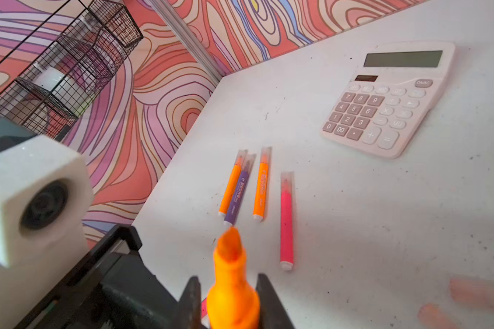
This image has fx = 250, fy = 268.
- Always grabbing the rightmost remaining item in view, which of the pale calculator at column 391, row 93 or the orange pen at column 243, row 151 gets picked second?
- The orange pen.
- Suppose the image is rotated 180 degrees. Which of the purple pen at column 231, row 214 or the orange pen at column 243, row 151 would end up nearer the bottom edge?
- The orange pen.
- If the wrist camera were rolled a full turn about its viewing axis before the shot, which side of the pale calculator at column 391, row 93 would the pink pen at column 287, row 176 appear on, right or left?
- Left.
